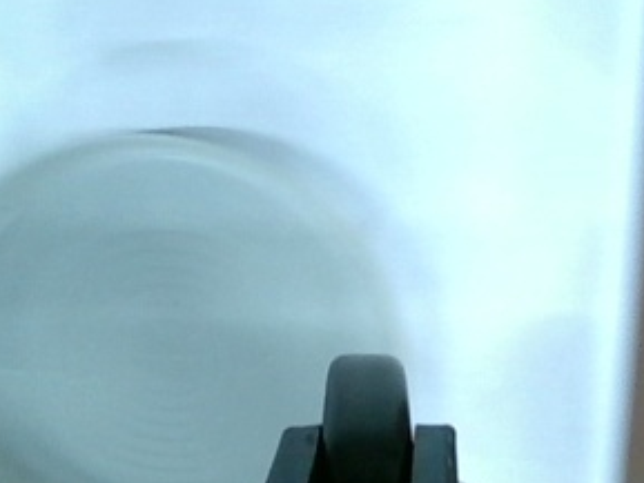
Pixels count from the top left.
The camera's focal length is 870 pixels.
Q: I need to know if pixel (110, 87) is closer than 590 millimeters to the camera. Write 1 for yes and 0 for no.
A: 1
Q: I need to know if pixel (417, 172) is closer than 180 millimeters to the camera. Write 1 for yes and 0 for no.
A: 0
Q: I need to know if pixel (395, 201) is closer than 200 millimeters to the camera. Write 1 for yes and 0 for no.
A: 0
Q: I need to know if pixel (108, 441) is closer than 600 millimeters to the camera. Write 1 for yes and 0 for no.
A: 1
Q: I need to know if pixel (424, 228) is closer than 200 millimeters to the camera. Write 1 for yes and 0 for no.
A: 0
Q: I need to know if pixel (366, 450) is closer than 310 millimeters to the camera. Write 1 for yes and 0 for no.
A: 1
